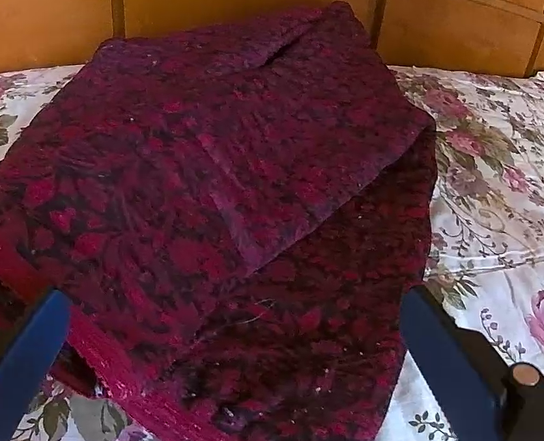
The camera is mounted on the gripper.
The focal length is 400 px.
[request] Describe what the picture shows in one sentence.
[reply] A dark red, floral-patterned piece of fabric lies loosely folded on a white floral bedspread or sheet, with brown panels behind it and the gripper's two fingers at the lower left and right edges.
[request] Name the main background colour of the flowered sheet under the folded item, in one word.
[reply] White
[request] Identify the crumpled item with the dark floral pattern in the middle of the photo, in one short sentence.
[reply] It is a loosely folded piece of fabric.
[request] How far into the scene is the spot at pixel (396, 438), counting from the camera? Answer in mm. Just the number.
[reply] 194
[request] Let me check the distance from the spot at pixel (342, 106) to the dark red knit garment at (219, 199). Answer in mm. Just the number.
[reply] 201
